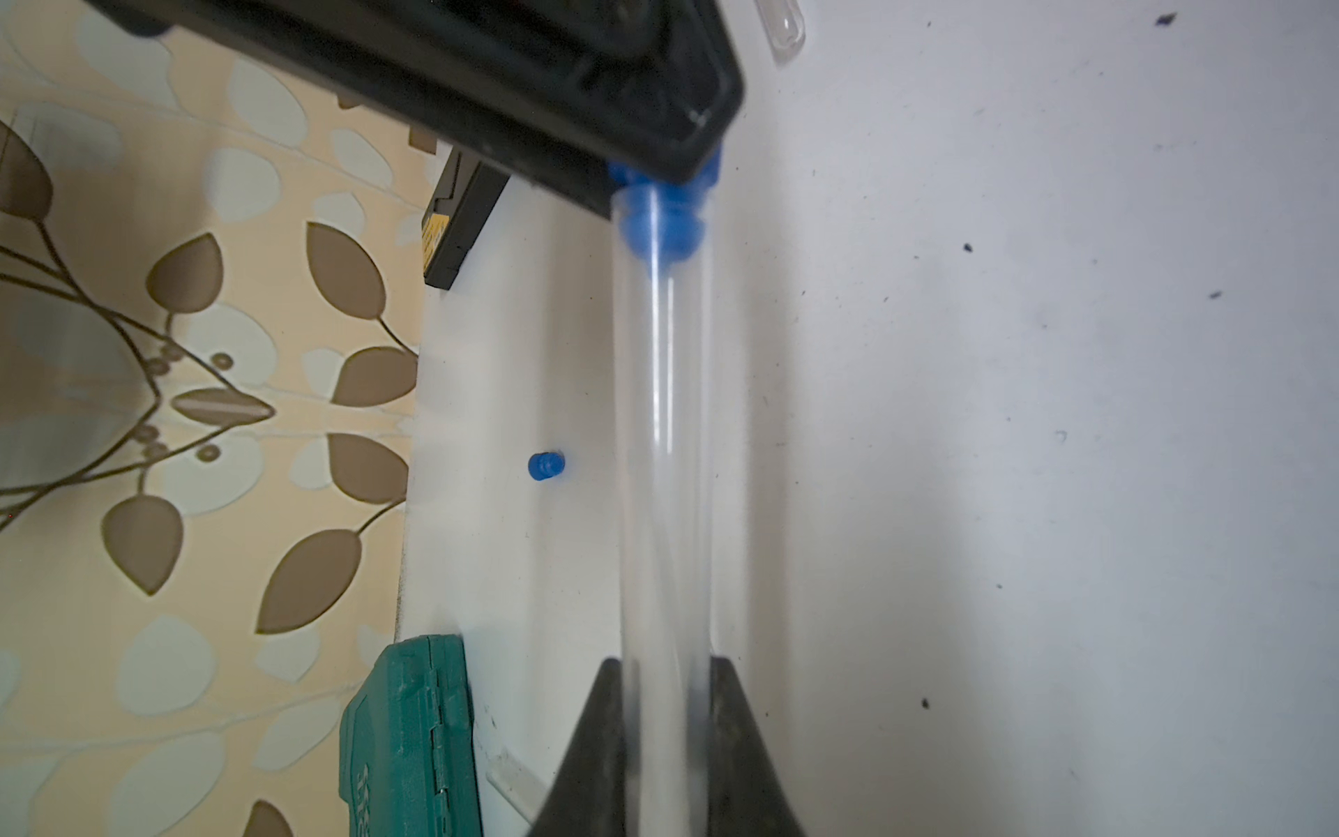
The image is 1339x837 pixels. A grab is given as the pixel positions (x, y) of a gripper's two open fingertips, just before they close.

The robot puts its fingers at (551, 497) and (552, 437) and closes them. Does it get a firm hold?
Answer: Yes

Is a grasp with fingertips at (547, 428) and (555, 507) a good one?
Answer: Yes

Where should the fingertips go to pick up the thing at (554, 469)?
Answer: [[551, 499], [555, 435]]

